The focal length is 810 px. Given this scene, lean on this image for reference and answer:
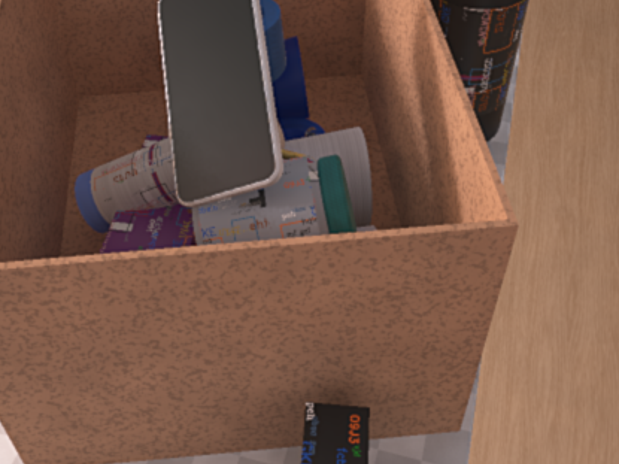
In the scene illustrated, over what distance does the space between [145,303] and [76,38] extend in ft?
1.376

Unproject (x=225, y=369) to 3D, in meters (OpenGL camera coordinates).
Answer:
(-0.050, -0.081, -0.488)

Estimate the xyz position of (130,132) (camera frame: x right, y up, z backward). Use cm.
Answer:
(-17.5, 9.8, -77.7)

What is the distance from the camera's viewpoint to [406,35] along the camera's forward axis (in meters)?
0.606

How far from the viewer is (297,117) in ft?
2.436

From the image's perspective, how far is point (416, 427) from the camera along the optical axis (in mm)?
572

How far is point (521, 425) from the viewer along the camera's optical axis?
4.858 feet

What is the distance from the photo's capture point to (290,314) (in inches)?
17.80

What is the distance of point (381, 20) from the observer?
70.0 cm

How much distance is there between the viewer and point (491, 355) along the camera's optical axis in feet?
5.157

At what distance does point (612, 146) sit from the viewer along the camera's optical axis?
1941 millimetres

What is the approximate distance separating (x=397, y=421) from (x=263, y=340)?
14.2cm
